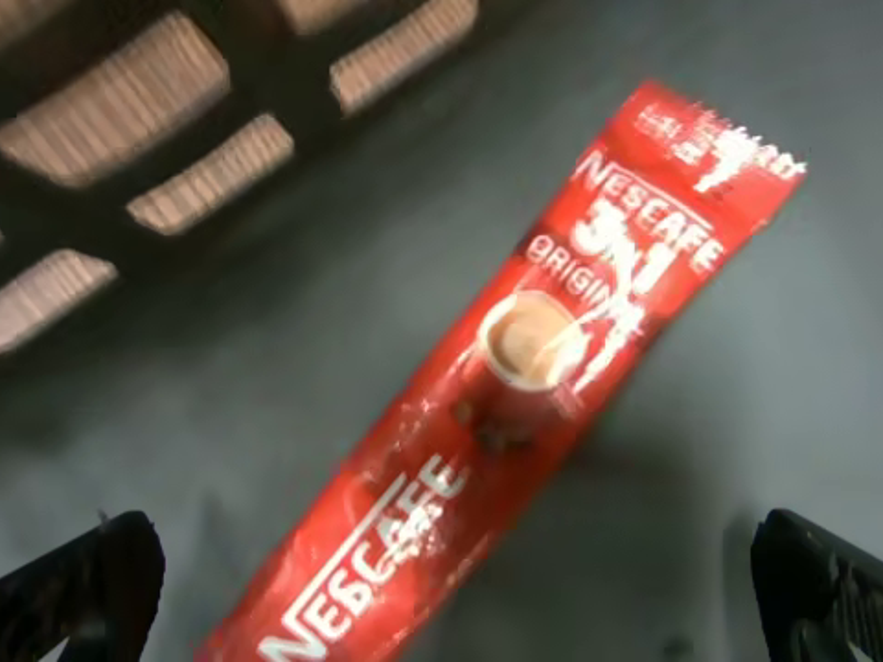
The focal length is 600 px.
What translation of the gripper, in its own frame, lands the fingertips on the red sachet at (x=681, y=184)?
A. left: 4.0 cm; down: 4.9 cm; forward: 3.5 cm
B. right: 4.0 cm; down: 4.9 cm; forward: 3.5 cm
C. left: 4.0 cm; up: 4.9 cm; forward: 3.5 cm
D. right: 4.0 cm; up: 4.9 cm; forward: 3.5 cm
D
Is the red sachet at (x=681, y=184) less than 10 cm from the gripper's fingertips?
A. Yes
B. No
A
